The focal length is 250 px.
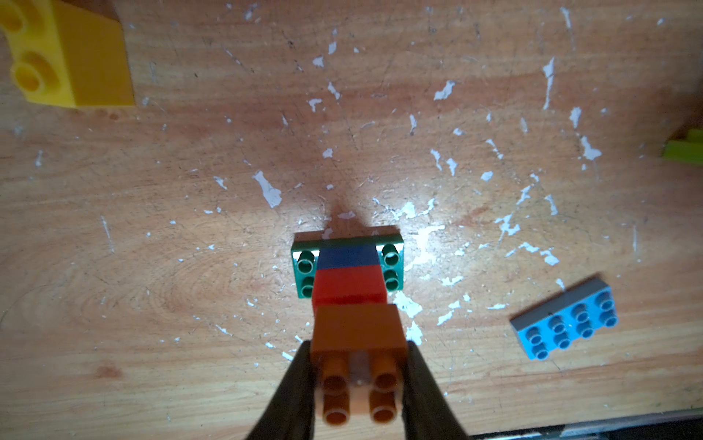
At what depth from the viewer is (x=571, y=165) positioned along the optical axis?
13.9 cm

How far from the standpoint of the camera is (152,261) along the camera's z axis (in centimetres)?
14.4

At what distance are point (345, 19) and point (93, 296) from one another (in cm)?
20.6

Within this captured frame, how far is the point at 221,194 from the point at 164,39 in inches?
2.68

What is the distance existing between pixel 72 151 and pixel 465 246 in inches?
8.50

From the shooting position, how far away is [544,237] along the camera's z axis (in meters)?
0.154

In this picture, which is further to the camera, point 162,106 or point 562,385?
point 562,385

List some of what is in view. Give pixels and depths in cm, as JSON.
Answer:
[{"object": "blue brick", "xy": [348, 257], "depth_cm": 12.7}, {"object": "green plate", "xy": [392, 262], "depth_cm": 13.9}, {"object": "brown brick", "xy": [357, 327], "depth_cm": 8.2}, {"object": "red brick", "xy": [348, 285], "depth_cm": 10.7}]

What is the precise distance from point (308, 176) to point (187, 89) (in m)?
0.067

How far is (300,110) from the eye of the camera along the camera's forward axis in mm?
121

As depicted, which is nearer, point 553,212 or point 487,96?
point 487,96

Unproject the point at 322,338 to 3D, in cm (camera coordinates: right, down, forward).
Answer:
(-1.1, 3.7, 7.8)

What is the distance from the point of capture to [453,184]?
139mm

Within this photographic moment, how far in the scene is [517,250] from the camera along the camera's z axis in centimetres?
15.7

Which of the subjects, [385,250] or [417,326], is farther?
[417,326]

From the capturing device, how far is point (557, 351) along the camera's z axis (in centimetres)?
19.2

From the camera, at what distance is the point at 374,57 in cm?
11.5

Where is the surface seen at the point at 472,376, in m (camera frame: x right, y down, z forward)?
(0.093, 0.121, 0.195)
